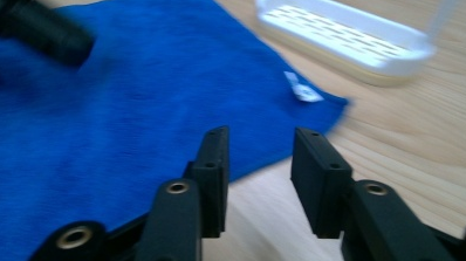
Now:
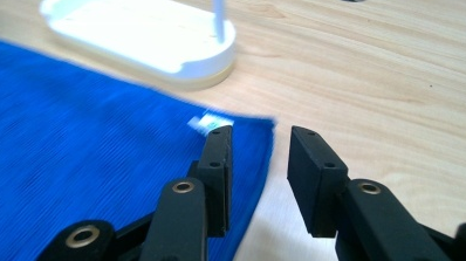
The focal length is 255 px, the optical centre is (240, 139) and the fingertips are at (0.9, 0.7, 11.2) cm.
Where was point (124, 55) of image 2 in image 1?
[327, 46]
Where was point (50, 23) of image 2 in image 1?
[259, 15]
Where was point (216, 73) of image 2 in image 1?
[407, 75]
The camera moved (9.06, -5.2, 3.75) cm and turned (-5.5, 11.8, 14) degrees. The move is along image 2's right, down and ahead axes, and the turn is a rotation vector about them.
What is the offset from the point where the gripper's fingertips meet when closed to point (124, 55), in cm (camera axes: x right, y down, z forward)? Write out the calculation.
Match in image 1: (327, 46)
Lens distortion: small
Without the rotation = (327, 46) rotated by (5.5, -11.8, -14) degrees = (247, 9)
Parallax in x = 247 - 124 = 123 px
Pixels from centre = 247 - 240 = 7 px
Depth = (focal length * move right - pixels from centre * move ahead) / parallax = (255 * 9.06 - 7 * 3.75) / 123 = (2310.3 - 26.25) / 123 = 2284.05 / 123 = 18.6 cm
Right of the camera = (x - centre x) * depth / focal length = (124 - 240) * 18.6 / 255 = -8.5 cm
Down from the camera = (y - centre y) * depth / focal length = (55 - 139) * 18.6 / 255 = -6.1 cm
Offset = (right, down, depth) - fingertips = (-8.5, -6.1, 18.6) - (0.9, 0.7, 11.2) = (-9.4, -6.8, 7.4) cm
Between the fingers? no
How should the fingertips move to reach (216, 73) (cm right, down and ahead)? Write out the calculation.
Match in image 1: (407, 75)
Lens distortion: small
Without the rotation = (407, 75) rotated by (5.5, -11.8, -14) degrees = (324, 26)
Parallax in x = 324 - 216 = 108 px
Pixels from centre = 324 - 240 = 84 px
Depth = (focal length * move right - pixels from centre * move ahead) / parallax = (255 * 9.06 - 84 * 3.75) / 108 = (2310.3 - 315) / 108 = 1995.3 / 108 = 18.5 cm
Right of the camera = (x - centre x) * depth / focal length = (216 - 240) * 18.5 / 255 = -1.7 cm
Down from the camera = (y - centre y) * depth / focal length = (73 - 139) * 18.5 / 255 = -4.8 cm
Offset = (right, down, depth) - fingertips = (-1.7, -4.8, 18.5) - (0.9, 0.7, 11.2) = (-2.6, -5.5, 7.3) cm
Between the fingers? no
